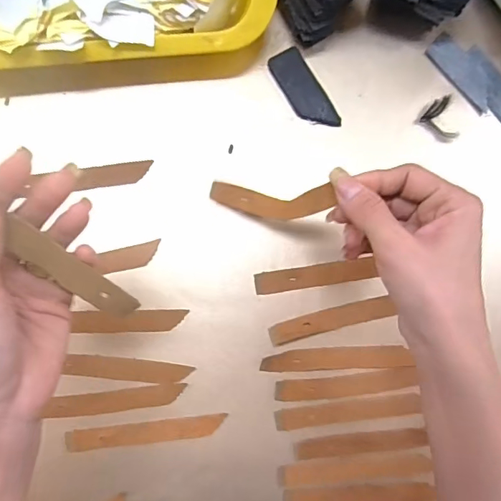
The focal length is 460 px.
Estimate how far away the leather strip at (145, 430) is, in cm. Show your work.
Edges: (64, 442), (222, 423)
Real size ≈ 12.5 cm
Apparent size = √((222 - 64)² + (442 - 423)²) = 159 px
Distance = focal length · real size / apparent size = 460 · 12.5 / 159 = 36.2 cm
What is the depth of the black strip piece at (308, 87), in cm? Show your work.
Edges: (285, 49), (333, 127)
Real size ≈ 7.0 cm
Apparent size = √((333 - 285)² + (127 - 49)²) = 92 px
Distance = focal length · real size / apparent size = 460 · 7.0 / 92 = 35.0 cm
